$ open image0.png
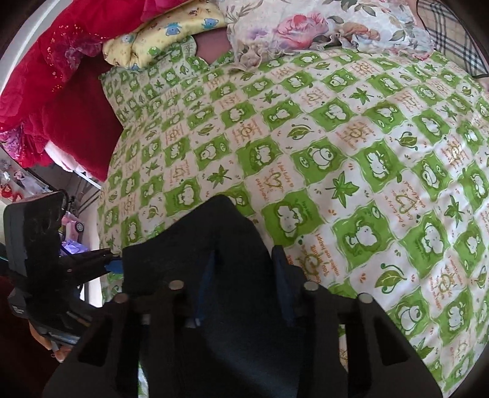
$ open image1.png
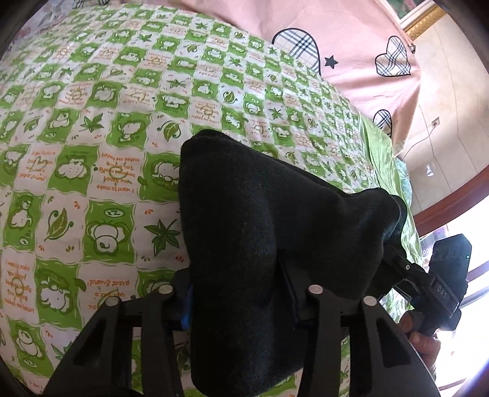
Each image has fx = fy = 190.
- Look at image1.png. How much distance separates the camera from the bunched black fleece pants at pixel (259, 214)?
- 10.3 centimetres
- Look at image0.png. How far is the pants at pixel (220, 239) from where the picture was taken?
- 13.3 centimetres
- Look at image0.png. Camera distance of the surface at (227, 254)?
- 12.5 centimetres
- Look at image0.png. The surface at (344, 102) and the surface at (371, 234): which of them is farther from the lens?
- The surface at (344, 102)
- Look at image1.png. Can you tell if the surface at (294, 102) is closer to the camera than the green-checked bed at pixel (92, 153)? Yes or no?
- No
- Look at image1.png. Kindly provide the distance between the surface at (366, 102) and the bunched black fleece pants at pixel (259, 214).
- 74.9 centimetres
